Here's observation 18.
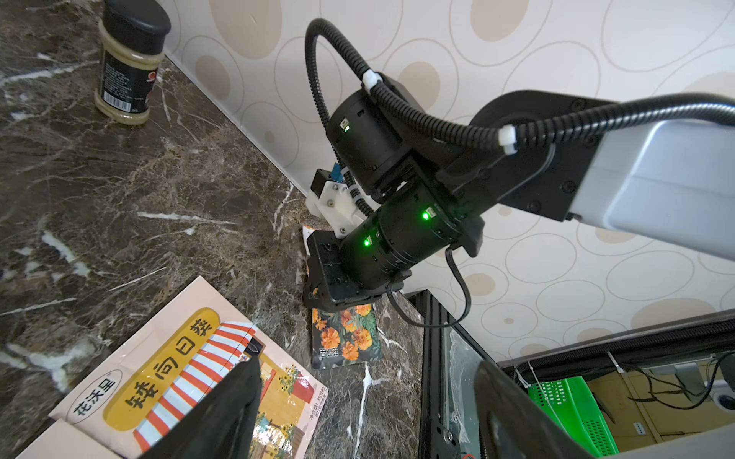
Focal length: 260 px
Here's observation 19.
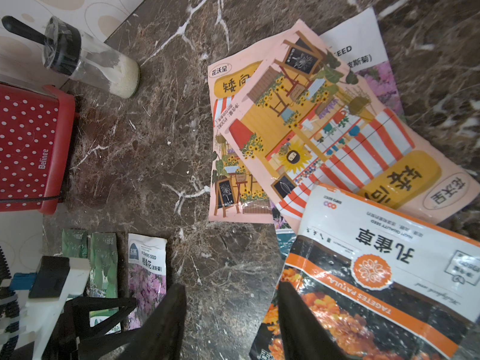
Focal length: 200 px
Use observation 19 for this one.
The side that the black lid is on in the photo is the left.
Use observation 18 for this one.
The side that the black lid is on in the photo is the left.
